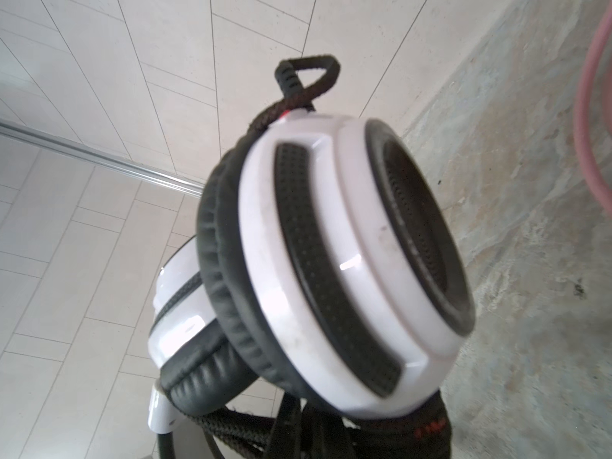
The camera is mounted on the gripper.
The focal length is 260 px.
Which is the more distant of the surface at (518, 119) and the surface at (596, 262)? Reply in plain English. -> The surface at (518, 119) is deeper.
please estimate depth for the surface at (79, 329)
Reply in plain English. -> Approximately 61.5 cm.
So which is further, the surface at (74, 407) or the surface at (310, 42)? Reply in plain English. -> That's the surface at (74, 407).
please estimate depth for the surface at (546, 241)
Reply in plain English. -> It's roughly 17.3 cm from the lens.
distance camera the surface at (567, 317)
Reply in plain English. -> The camera is 14.9 cm from the surface at (567, 317).
